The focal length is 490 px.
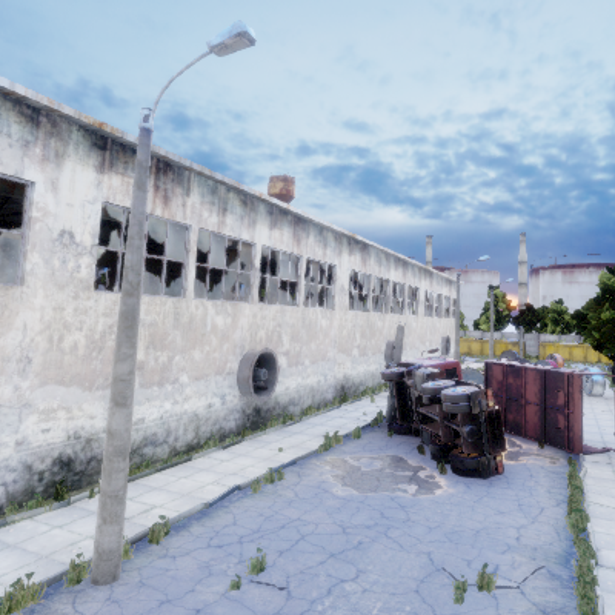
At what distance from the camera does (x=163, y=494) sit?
14247 millimetres

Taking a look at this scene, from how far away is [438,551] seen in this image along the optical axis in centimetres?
1101

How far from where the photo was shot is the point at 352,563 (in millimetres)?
10476

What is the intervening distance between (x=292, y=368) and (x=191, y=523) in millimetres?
12540

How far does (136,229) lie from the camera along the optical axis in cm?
984

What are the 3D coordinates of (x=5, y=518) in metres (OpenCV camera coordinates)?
(-6.69, 4.65, 12.13)

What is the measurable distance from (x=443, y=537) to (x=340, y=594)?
347 cm

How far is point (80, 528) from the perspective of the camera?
12.1 m

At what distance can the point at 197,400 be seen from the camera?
18564 mm

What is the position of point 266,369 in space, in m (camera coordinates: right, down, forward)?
(-1.69, 2.64, 22.22)

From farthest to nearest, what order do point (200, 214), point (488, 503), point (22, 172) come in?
1. point (200, 214)
2. point (488, 503)
3. point (22, 172)

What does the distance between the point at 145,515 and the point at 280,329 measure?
11652 mm

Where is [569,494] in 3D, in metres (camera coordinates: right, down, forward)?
(7.43, 5.21, 13.82)

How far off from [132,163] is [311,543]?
38.6 feet

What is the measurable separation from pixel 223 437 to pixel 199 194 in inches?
369

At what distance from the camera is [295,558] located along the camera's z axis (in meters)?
10.7

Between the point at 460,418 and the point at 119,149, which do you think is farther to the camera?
the point at 460,418

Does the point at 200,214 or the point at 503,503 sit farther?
the point at 200,214

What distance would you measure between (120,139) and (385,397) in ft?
75.4

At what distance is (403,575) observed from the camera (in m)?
9.99

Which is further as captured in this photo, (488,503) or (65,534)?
(488,503)

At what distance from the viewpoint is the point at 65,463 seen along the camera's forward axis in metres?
14.1

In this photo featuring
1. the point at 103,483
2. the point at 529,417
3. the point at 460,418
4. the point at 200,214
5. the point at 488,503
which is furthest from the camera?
the point at 529,417
